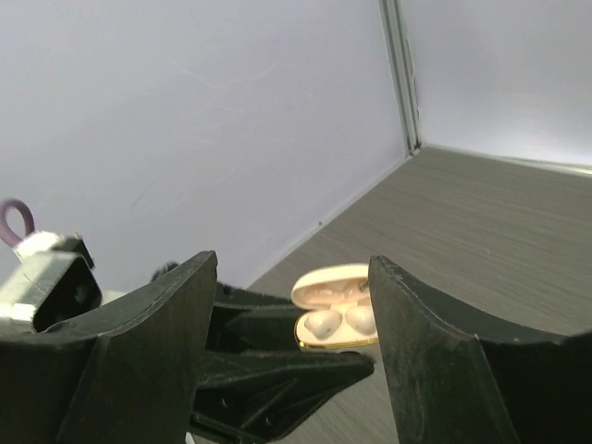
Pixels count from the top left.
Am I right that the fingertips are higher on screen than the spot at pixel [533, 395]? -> Yes.
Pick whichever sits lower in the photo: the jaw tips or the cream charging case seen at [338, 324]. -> In the photo, the cream charging case seen at [338, 324] appears lower than the jaw tips.
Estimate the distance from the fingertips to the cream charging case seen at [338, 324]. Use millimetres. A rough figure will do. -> The distance from the fingertips to the cream charging case is 50 mm.
